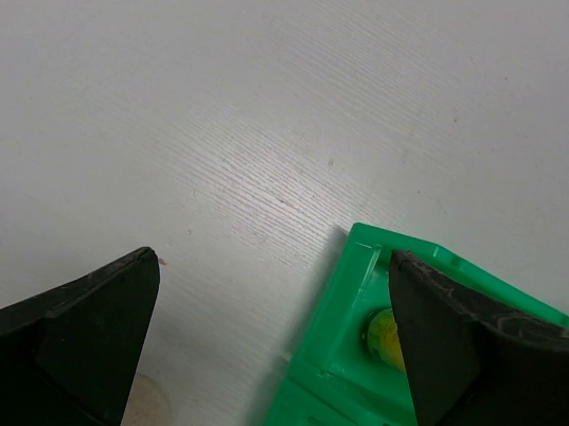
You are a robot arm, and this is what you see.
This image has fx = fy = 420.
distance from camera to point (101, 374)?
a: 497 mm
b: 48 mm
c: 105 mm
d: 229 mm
c

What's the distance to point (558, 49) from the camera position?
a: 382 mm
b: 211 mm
a

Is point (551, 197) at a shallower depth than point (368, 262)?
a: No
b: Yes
a

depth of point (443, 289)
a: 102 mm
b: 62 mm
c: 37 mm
a

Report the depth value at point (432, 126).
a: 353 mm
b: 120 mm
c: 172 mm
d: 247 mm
a

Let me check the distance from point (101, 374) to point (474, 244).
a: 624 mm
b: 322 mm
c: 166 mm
b

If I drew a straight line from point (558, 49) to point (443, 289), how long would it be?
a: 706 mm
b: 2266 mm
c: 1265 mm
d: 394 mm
d

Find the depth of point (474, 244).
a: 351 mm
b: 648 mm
a

